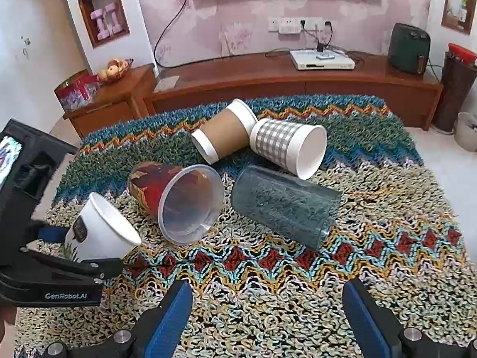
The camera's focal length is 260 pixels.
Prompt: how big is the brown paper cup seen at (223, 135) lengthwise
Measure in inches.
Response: 3.6 in

